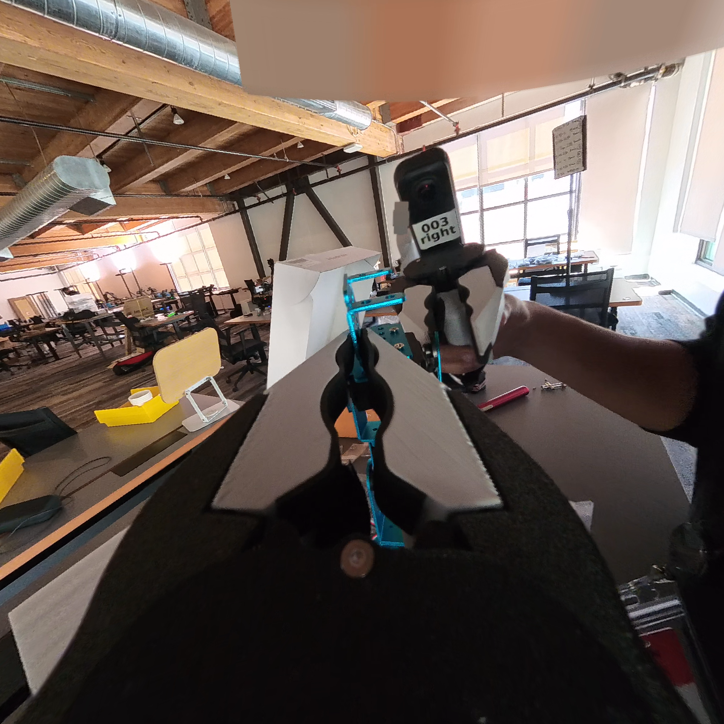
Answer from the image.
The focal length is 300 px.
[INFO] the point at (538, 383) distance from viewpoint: 0.65 metres
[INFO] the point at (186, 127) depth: 4.44 metres
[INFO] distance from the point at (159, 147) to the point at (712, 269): 7.60 metres
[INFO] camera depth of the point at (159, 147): 4.88 metres
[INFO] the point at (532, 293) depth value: 2.04 metres
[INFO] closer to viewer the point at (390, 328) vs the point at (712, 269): the point at (390, 328)
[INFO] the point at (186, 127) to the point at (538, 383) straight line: 5.92 metres
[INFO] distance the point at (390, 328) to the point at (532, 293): 2.23 metres
